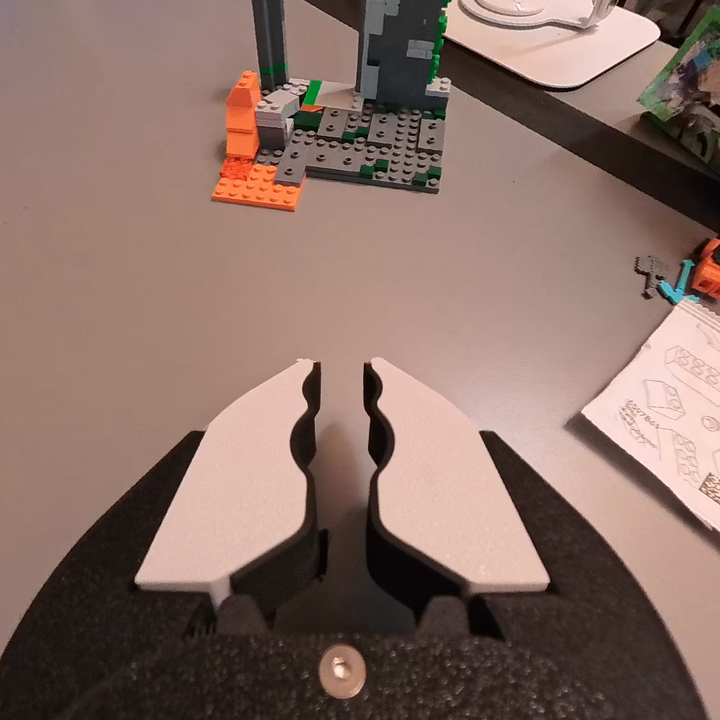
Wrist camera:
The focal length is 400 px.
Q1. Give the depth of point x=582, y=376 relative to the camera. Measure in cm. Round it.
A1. I'd say 19 centimeters.

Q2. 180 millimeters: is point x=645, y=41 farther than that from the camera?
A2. yep

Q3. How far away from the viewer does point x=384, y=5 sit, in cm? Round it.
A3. It's about 25 centimeters away.

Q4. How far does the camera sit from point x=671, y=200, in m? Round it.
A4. Around 0.26 meters.

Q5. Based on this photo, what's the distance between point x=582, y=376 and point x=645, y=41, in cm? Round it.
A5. About 35 centimeters, straight-line.

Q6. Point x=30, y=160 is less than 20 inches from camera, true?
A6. yep

